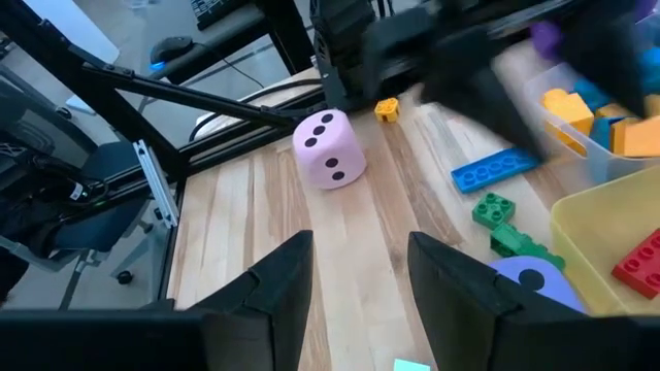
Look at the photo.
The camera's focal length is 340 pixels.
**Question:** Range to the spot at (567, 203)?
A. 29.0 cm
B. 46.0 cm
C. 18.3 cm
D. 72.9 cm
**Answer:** A

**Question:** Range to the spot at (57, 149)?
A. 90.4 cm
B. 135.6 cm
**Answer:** B

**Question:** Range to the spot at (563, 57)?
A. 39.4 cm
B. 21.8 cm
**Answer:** B

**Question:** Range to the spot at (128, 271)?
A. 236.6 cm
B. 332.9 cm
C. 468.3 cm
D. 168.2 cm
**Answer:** D

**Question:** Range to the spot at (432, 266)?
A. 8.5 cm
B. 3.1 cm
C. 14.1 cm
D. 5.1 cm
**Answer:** A

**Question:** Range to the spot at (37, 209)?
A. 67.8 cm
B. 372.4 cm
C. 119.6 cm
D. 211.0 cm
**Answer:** C

